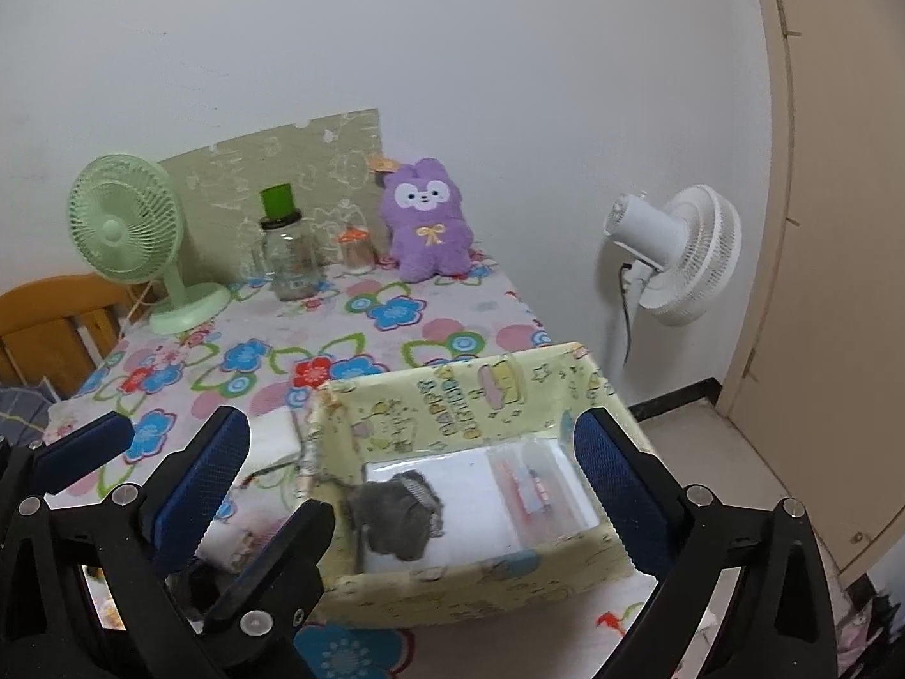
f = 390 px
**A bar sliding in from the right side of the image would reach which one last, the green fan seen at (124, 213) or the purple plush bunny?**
the green fan

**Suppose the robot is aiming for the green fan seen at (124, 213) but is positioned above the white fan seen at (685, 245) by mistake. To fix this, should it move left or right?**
left

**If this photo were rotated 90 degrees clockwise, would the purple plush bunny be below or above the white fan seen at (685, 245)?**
above

